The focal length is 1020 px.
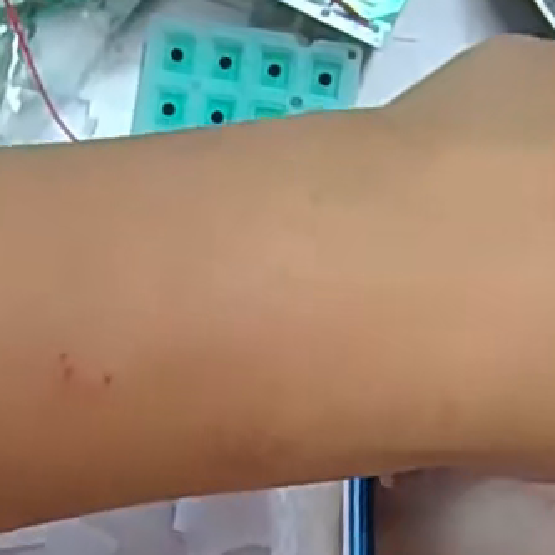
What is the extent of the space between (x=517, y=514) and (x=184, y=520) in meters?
0.090

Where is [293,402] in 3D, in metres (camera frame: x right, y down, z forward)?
(0.002, 0.016, 0.129)

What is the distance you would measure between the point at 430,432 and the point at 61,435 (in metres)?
0.048

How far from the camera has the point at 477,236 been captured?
0.141 metres

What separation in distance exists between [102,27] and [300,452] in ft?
0.650

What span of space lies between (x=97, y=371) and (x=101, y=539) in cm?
16.9

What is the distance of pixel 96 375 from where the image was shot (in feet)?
0.407

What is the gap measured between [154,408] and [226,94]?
0.169 m

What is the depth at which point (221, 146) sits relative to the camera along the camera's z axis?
14.8cm

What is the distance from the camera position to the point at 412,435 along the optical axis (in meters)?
0.135

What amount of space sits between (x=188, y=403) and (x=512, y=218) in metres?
0.054

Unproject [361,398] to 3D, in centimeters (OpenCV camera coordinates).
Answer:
(1.1, 1.6, 13.3)

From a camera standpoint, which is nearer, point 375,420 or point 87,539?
point 375,420

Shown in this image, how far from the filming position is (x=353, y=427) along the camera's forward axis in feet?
0.435

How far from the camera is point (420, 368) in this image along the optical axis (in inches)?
5.33

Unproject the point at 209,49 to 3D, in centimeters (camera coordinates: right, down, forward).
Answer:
(-1.9, -6.3, 28.1)

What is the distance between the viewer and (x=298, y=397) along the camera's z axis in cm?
13.0

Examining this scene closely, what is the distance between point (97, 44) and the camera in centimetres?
29.6

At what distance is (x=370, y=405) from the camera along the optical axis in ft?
0.436
